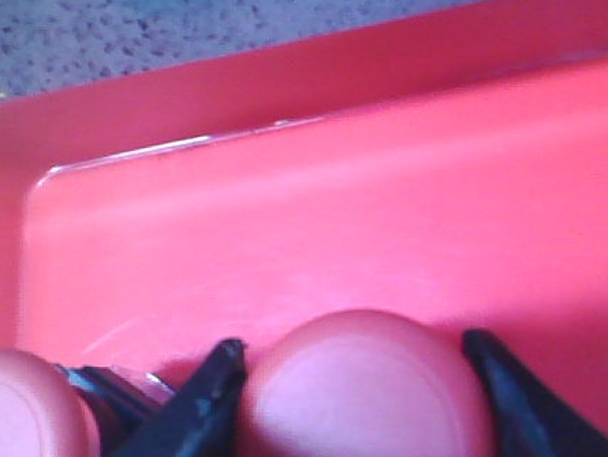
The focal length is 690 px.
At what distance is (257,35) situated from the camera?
0.510 ft

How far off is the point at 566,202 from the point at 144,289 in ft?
0.404

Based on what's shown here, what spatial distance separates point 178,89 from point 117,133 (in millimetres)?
30

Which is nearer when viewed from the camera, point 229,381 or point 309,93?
point 229,381

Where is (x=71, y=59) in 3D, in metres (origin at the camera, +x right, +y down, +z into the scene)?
(-0.052, -0.038, 0.158)

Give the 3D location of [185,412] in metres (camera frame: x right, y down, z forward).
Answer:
(-0.015, 0.023, 0.091)

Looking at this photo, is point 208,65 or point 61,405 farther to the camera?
point 208,65

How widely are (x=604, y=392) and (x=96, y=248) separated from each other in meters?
0.149

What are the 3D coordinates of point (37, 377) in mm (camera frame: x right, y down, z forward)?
(-46, 26, 125)

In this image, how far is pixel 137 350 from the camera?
20.4 centimetres

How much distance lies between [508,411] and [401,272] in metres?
0.105

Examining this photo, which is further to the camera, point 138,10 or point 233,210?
point 233,210

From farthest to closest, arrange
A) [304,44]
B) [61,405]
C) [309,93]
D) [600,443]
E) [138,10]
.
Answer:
[309,93]
[304,44]
[138,10]
[61,405]
[600,443]

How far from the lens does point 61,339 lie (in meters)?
0.211

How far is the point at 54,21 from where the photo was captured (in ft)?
0.475

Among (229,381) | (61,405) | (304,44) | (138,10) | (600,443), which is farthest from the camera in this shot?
(304,44)

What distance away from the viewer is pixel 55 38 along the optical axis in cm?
15.0

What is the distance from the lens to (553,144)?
0.191 meters

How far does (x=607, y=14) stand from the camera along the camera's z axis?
176 mm

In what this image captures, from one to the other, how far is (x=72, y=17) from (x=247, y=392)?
0.090m

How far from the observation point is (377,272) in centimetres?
19.4

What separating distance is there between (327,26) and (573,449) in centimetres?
10.7

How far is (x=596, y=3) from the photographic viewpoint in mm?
171
